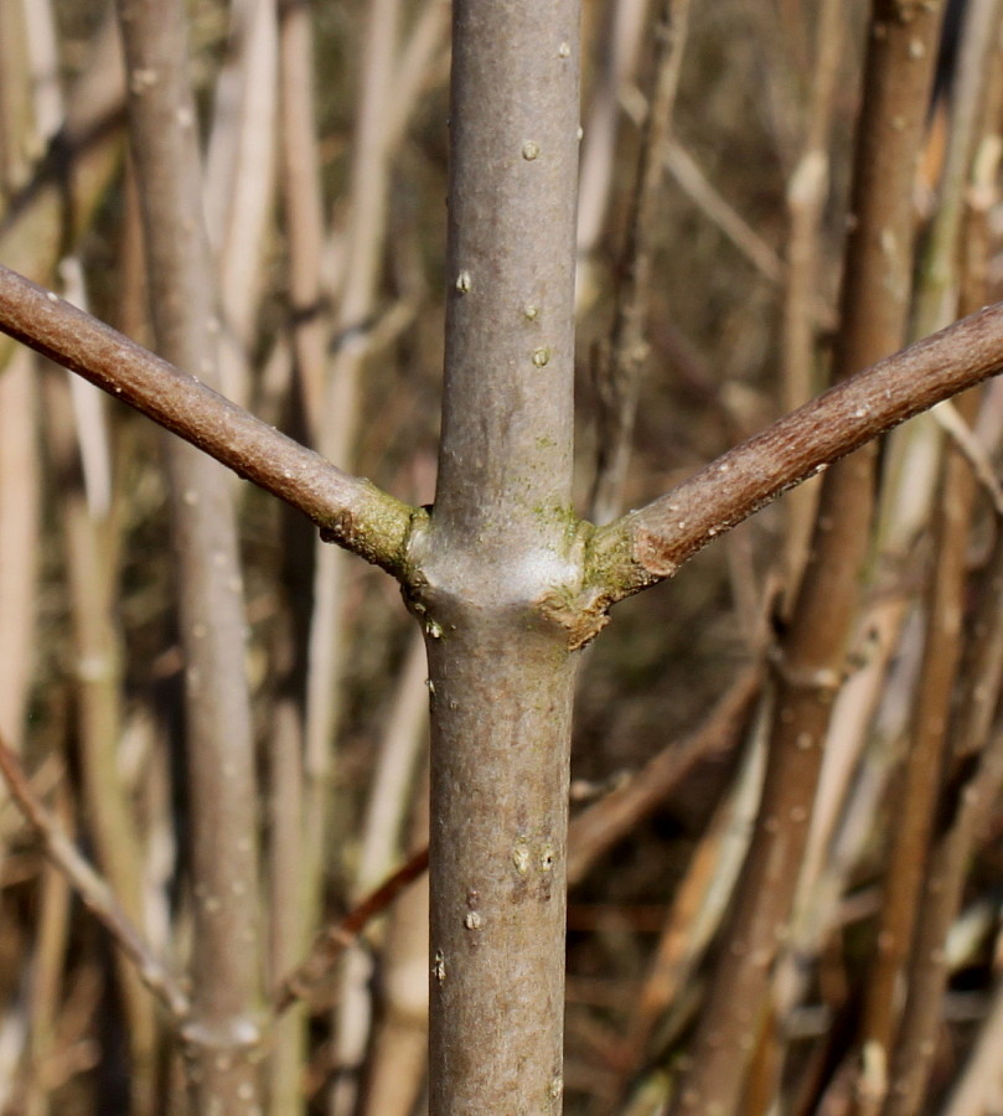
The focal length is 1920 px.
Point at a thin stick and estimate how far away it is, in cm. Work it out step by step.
Position in the image: (346, 934)
Opposite edges: (273, 1007), (427, 846)
Size in the image = √((427 - 273)² + (1007 - 846)²) = 223 px
Physical size ≈ 3.2 cm
Distance from the camera = focal length · physical size / size in the image = 1920 · 3.2 / 223 = 27.6 cm
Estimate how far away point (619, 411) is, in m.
0.296
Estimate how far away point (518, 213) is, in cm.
20.0
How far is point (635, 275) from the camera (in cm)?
28.9
